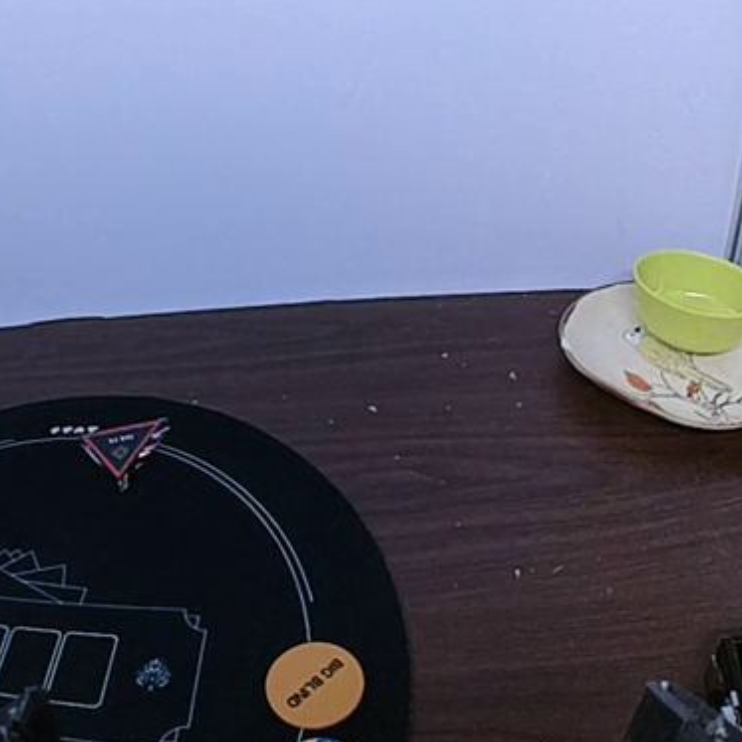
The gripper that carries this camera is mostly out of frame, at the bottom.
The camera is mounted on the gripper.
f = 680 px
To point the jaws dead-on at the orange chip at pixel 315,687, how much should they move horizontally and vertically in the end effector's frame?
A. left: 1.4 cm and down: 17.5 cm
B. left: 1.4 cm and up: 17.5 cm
A
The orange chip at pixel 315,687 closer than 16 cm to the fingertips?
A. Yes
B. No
B
